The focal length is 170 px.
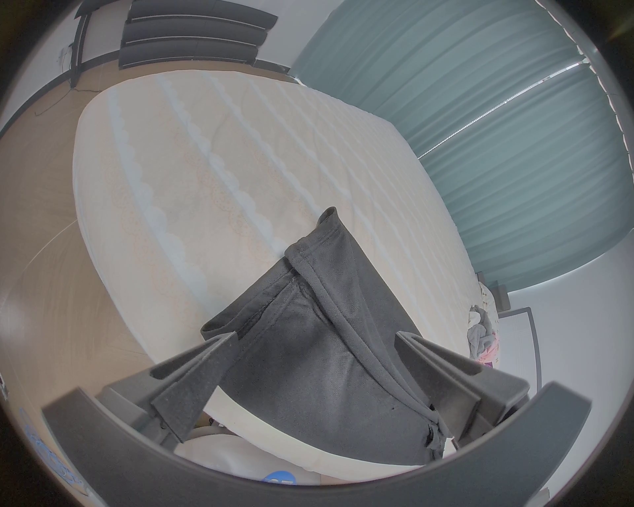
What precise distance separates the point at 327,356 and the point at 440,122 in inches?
67.59

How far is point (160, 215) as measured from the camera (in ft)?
0.35

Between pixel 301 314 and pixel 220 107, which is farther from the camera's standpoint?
pixel 220 107

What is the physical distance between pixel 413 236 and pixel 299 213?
319mm

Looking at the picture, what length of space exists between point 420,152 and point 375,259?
152.1cm

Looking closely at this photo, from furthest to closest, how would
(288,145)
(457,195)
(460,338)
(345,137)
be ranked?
1. (457,195)
2. (460,338)
3. (345,137)
4. (288,145)

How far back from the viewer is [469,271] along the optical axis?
2.946 feet

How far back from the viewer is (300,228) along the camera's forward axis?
7.25 inches

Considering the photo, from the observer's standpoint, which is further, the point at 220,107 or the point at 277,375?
the point at 220,107

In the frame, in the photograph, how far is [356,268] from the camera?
0.20m

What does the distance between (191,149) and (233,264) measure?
0.13m

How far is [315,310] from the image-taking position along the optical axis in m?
0.15

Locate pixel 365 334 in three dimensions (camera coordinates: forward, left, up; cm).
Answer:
(16.6, -5.0, -8.4)

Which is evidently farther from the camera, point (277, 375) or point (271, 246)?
point (271, 246)

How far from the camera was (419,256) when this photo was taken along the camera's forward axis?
0.36 metres

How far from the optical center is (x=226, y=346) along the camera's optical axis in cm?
7.8

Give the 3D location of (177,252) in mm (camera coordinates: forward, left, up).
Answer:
(108, 106, 1)

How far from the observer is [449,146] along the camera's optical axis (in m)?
1.02

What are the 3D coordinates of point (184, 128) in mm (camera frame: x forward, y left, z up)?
(132, 147, 140)

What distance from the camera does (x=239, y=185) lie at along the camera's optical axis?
0.511 feet

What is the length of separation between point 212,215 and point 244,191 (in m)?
0.04

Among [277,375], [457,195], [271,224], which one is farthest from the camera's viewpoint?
[457,195]

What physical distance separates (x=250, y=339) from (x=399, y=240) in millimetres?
311
